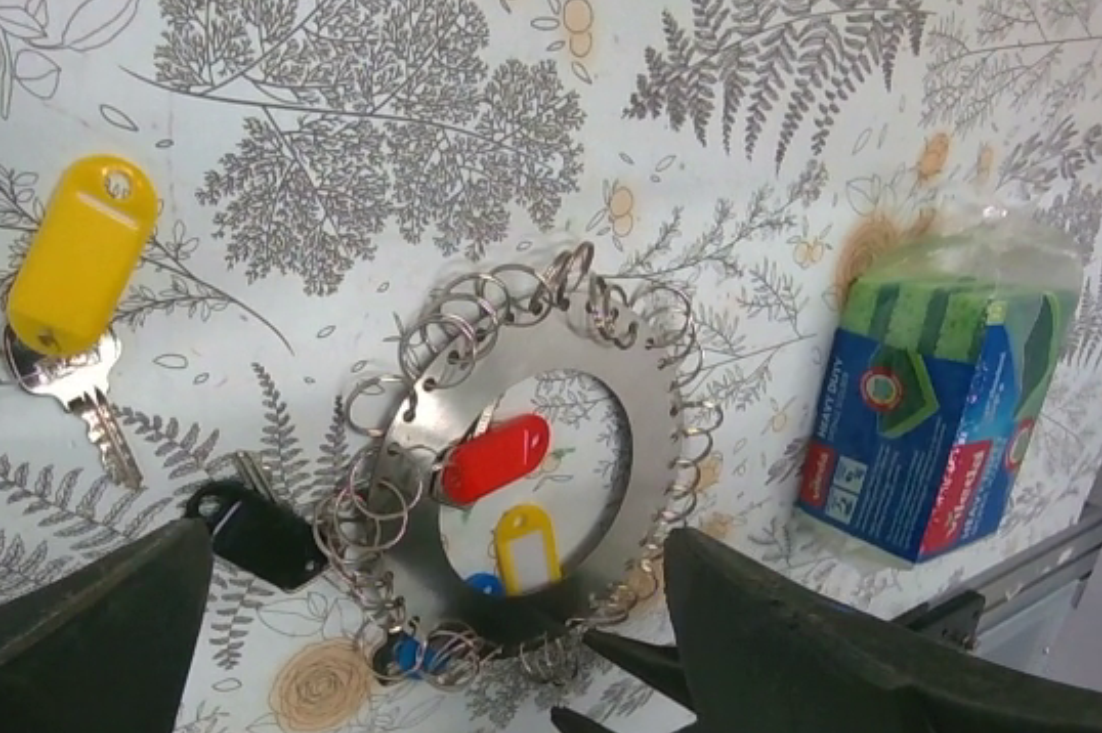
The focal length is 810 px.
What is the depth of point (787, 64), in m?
0.284
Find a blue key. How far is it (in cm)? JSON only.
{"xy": [410, 658], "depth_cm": 28.8}
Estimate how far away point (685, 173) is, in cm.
27.8
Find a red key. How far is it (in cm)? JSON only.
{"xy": [494, 457], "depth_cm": 27.2}
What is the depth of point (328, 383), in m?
0.235
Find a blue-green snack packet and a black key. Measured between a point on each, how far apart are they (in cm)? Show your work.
Blue-green snack packet: pixel (939, 410), depth: about 32.4 cm
Black key: pixel (257, 531), depth: about 23.7 cm
Offset across the image: about 26.0 cm
Depth offset = 32.4 - 23.7 = 8.7 cm
Total distance = sqrt(offset across the image^2 + depth offset^2) = sqrt(26.0^2 + 8.7^2) = 27.4 cm
